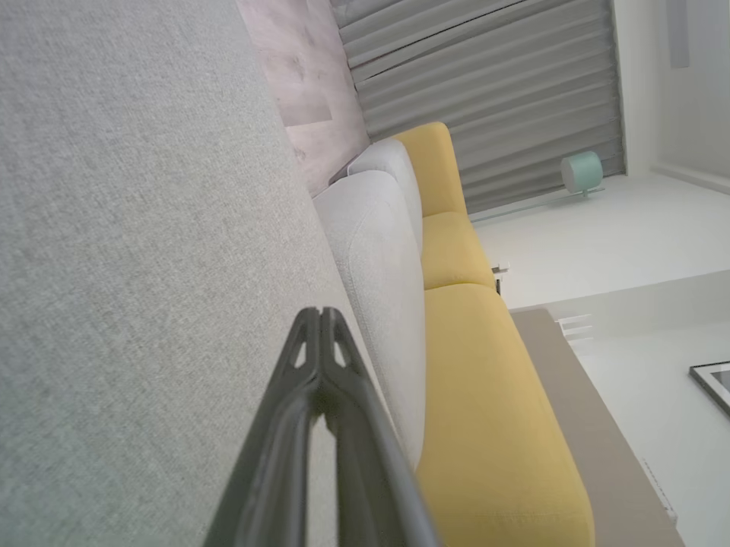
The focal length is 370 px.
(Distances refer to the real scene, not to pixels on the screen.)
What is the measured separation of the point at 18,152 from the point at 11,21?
5.2 centimetres

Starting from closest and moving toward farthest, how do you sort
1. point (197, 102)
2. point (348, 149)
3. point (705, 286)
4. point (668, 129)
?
point (197, 102) < point (705, 286) < point (348, 149) < point (668, 129)

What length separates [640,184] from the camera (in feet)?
10.144

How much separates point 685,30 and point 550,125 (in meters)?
0.982

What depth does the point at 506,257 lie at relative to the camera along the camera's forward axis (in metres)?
2.585

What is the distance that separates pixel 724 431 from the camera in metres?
1.398

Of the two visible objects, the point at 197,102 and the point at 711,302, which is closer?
the point at 197,102

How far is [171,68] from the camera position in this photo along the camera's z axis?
0.201m

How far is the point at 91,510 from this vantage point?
0.105 metres

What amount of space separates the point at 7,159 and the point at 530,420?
1.088 m

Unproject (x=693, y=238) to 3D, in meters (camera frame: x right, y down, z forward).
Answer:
(1.739, -0.186, 2.144)

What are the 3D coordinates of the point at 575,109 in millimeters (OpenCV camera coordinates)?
(1714, -1344, 3286)

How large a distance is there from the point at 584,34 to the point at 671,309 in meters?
2.343

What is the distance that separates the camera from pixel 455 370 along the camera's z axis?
1190mm

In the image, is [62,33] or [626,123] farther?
[626,123]

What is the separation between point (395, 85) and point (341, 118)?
1.123 m

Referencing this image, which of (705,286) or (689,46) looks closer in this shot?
(705,286)

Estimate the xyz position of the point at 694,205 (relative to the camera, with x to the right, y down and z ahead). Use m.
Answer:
(2.022, -0.417, 2.486)

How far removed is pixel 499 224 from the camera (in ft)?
10.490

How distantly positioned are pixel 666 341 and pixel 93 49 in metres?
2.346

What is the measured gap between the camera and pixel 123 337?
0.130m

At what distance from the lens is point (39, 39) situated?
0.409ft

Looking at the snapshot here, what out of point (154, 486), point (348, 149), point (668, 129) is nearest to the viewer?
point (154, 486)
